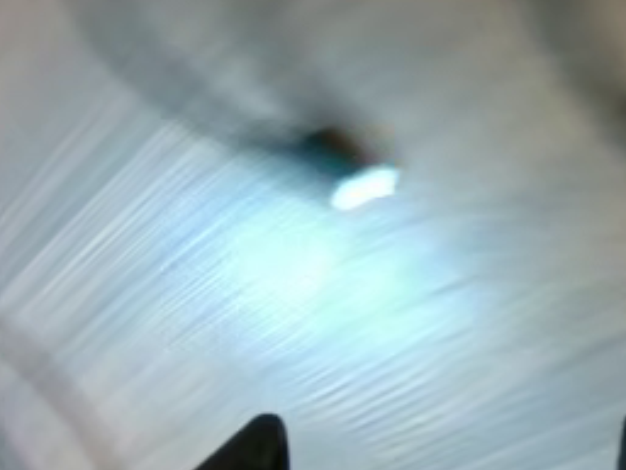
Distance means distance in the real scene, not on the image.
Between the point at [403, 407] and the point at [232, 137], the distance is one hundred twelve millimetres.
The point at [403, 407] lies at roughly two hundred seventy-nine millimetres from the camera.
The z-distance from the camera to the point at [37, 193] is three hundred sixty-two millimetres.
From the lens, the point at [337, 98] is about two hundred fifty-six millimetres away.
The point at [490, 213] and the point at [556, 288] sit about thirty millimetres from each other.
